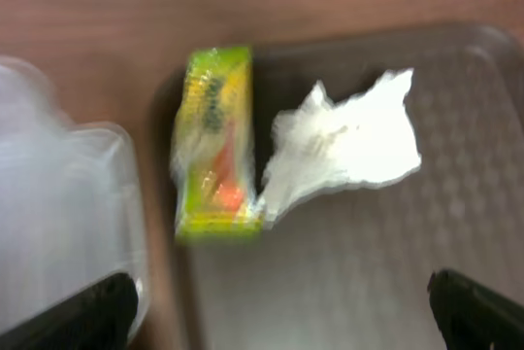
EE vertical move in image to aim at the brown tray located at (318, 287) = down
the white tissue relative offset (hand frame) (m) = 0.042 to the right, then 0.001 up, then 0.124 forward
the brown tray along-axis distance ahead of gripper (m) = 0.085
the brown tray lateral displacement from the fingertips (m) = 0.026 to the right
